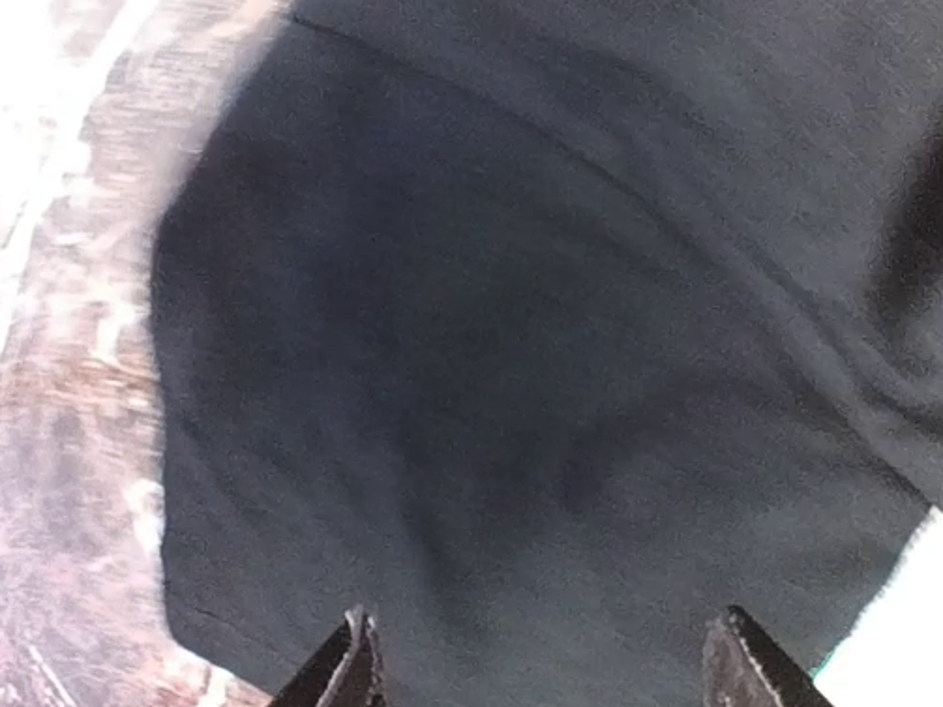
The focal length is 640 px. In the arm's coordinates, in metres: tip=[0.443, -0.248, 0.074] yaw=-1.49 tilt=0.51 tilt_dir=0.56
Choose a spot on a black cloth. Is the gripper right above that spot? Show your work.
Black cloth: at (666, 225)
Where the gripper would land: (602, 537)
Offset right in the picture ≈ 0.016 m
Offset up in the picture ≈ 0.072 m
Picture right, in the arm's axes = (cos(yaw), sin(yaw)) = (cos(-1.49), sin(-1.49)) = (0.081, -0.997)
Picture up, in the arm's axes = (-sin(yaw), cos(yaw)) = (0.997, 0.081)
Move = offset right × picture right + offset up × picture up = 0.016 × (0.081, -0.997) + 0.072 × (0.997, 0.081) = (0.073, -0.010) m
Target = tip + move = (0.443, -0.248) + (0.073, -0.010) = (0.516, -0.258) m
Distance to move = √(0.073² + (-0.010)²) = 0.074 m
Lined up (within 0.02 m)? 0.074 ≥ 0.02, so no
